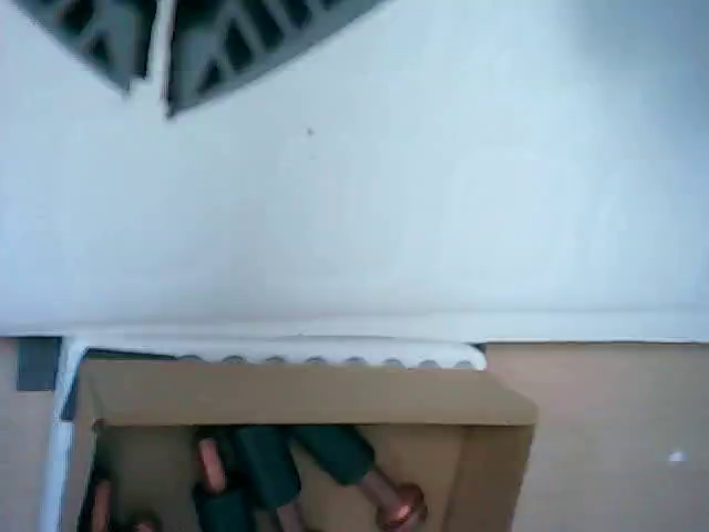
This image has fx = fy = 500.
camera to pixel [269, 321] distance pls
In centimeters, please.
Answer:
Along the camera's viewing axis, pixel [269, 321] is 23.4cm out.
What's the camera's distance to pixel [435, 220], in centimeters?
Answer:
Seen from the camera, pixel [435, 220] lies at a depth of 24.2cm.
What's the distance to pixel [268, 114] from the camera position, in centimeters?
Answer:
The camera is separated from pixel [268, 114] by 21.8cm.
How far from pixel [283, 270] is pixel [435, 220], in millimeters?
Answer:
The distance separating pixel [435, 220] and pixel [283, 270] is roughly 77mm.
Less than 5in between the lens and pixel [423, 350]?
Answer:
No.
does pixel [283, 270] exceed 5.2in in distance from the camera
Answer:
Yes.
